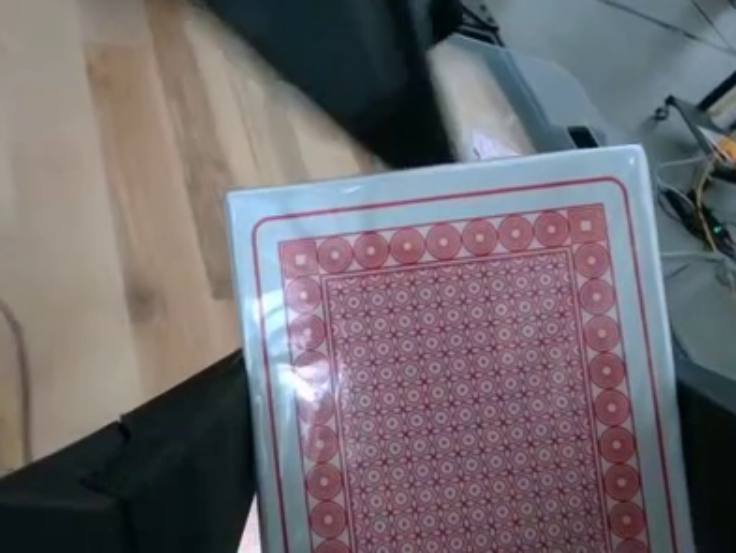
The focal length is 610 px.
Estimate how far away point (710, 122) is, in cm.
345.1
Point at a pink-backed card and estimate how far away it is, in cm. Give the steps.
Pixel: (471, 477)
Edges: (255, 419), (670, 372)
Span in pixels = sqrt((670 - 255)**2 + (419 - 372)**2) = 418 px
True span ~ 6.3 cm
Depth = focal length * true span / span in pixels = 610 * 6.3 / 418 = 9.2 cm
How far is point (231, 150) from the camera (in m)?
0.394
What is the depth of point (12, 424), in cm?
24.6
